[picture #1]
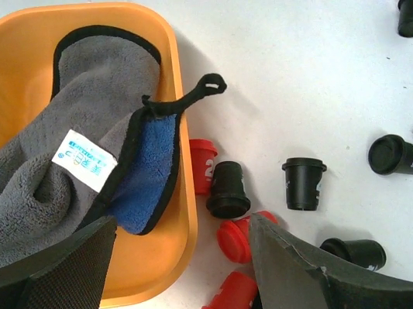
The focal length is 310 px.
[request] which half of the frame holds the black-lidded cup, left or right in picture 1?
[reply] right
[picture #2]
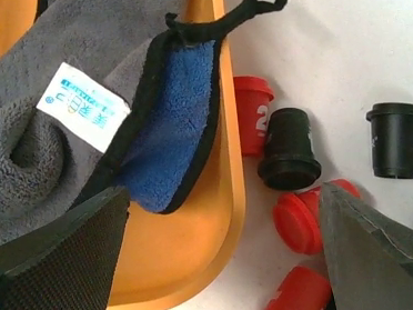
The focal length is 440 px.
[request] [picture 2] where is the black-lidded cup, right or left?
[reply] right
